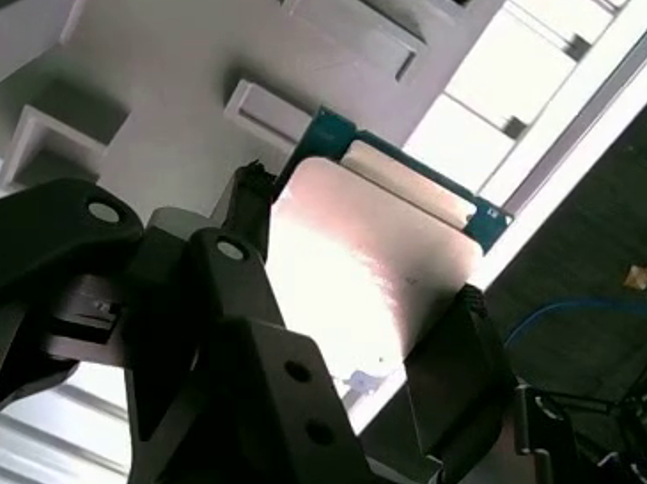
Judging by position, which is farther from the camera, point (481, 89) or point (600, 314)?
point (600, 314)

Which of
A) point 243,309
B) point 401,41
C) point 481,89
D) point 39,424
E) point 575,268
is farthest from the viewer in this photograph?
point 575,268

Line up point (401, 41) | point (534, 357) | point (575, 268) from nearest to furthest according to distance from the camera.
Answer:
point (401, 41), point (575, 268), point (534, 357)

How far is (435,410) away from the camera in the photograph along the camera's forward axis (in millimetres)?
138

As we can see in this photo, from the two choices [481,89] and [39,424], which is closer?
[481,89]

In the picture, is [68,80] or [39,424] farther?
[39,424]

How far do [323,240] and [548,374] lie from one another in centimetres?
134.2

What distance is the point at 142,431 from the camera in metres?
0.103

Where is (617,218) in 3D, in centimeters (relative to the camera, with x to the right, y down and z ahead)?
(50.9, -3.8, 124.3)

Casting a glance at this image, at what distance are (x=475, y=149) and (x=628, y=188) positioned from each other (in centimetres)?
100.6

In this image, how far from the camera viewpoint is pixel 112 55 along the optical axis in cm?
28.8

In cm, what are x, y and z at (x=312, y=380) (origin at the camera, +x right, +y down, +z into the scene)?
(-0.1, 1.7, 8.6)

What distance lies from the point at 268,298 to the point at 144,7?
0.693ft

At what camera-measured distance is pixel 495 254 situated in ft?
1.115

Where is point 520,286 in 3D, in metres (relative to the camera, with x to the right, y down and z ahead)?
(0.359, 0.083, 1.297)

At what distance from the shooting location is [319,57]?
0.290 meters

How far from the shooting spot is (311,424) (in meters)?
0.079

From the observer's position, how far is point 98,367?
36.5 centimetres

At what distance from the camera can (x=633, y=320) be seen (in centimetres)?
133.2

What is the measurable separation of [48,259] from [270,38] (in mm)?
212

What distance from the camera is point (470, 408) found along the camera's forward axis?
0.129 meters

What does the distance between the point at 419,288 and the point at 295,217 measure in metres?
0.032

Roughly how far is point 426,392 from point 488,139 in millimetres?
195
